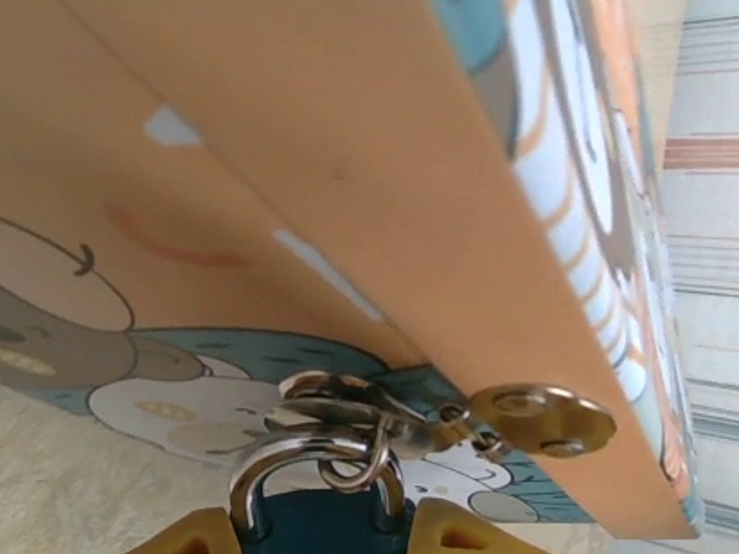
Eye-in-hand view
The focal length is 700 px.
Of the two, point [493, 412] and point [711, 90], the one nearest the camera is point [493, 412].
The estimated depth of the hasp at [540, 418] from the camera is 65 mm.
The depth offset of point [135, 533] relative to point [401, 375] is 83 mm.
Comparing point [268, 36] and point [94, 427], the more distant object is point [94, 427].
The vector from point [94, 427] to the hasp at [540, 418] has a length of 104 mm.
From where the picture was taken, point [8, 500] is about 123 mm away.
A string stretched from point [401, 375] to point [493, 412] would measure 9 mm.
